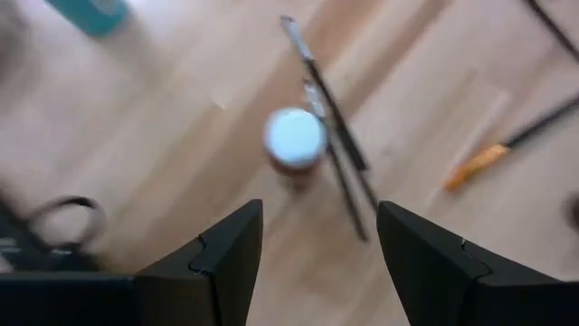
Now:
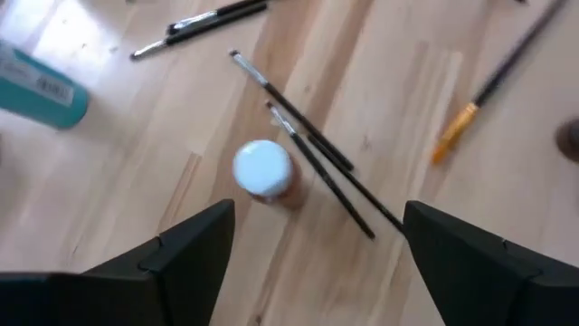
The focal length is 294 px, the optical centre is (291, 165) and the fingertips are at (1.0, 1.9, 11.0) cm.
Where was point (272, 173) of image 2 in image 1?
[304, 146]
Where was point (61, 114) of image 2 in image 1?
[94, 20]
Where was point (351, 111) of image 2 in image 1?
[383, 113]
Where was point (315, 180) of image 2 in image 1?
[326, 168]
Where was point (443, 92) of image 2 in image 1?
[479, 124]
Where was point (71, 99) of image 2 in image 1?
[112, 8]
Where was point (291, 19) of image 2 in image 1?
[355, 4]
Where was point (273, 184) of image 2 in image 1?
[302, 156]
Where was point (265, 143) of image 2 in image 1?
[308, 115]
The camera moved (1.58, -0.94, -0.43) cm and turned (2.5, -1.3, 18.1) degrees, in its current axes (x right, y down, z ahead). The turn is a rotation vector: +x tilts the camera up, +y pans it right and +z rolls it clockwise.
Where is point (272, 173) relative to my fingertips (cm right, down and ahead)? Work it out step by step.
In image 1: (304, 146)
Lens distortion: small
Corrected for the turn = (304, 146) rotated by (-2.5, 1.3, -18.1) degrees = (306, 154)
Parallax in x = 306 − 272 = 34 px
Pixels from centre = 306 − 291 = 15 px
Depth = (focal length × move right − pixels from centre × move ahead) ÷ parallax = (294 × 1.58 − 15 × (-0.43)) ÷ 34 = (464.52 − (-6.45)) ÷ 34 = 470.97 ÷ 34 = 13.9 cm
Right of the camera = (x − centre x) × depth ÷ focal length = (272 − 291) × 13.9 ÷ 294 = -0.9 cm
Down from the camera = (y − centre y) × depth ÷ focal length = (173 − 165) × 13.9 ÷ 294 = 0.4 cm
From the fingertips = (right, down, depth) − fingertips = (-0.9, 0.4, 13.9) − (1.0, 1.9, 11.0) = (-1.9, -1.5, 2.9) cm
If I closed now, would that point be between the fingertips? no
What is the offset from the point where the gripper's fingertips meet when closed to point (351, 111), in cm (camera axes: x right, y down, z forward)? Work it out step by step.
In image 1: (383, 113)
Lens distortion: small
Corrected for the turn = (383, 113) rotated by (-2.5, 1.3, -18.1) degrees = (371, 99)
Parallax in x = 371 − 351 = 20 px
Pixels from centre = 371 − 291 = 80 px
Depth = (focal length × move right − pixels from centre × move ahead) ÷ parallax = (294 × 1.58 − 80 × (-0.43)) ÷ 20 = (464.52 − (-34.4)) ÷ 20 = 498.92 ÷ 20 = 24.9 cm
Right of the camera = (x − centre x) × depth ÷ focal length = (351 − 291) × 24.9 ÷ 294 = 5.1 cm
Down from the camera = (y − centre y) × depth ÷ focal length = (111 − 165) × 24.9 ÷ 294 = -4.6 cm
From the fingertips = (right, down, depth) − fingertips = (5.1, -4.6, 24.9) − (1.0, 1.9, 11.0) = (4.1, -6.5, 13.9) cm
If I closed now, would that point be between the fingertips? no
